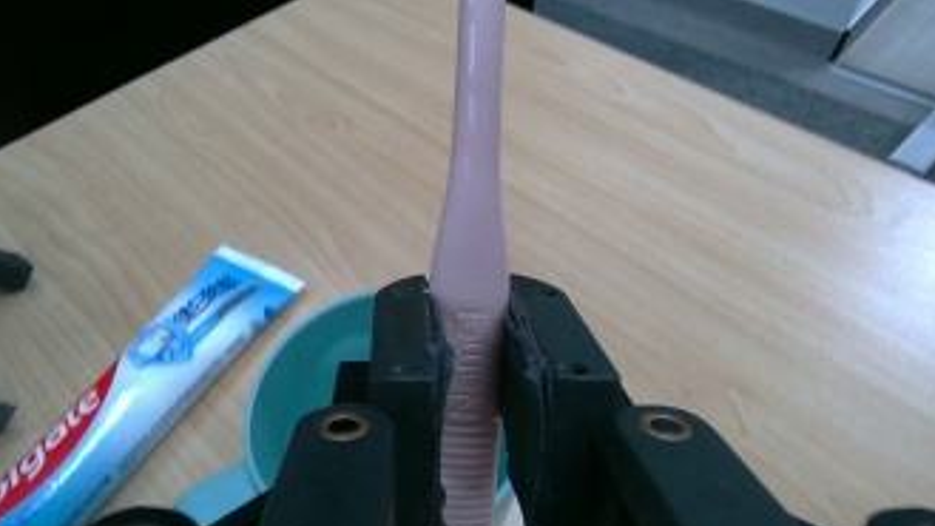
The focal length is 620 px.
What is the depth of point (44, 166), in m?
0.430
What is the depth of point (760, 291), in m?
0.321
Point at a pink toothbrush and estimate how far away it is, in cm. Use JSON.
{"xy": [470, 220], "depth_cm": 8.8}
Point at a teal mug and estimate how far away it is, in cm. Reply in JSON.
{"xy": [299, 365], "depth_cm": 21.3}
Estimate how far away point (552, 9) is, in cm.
161.1
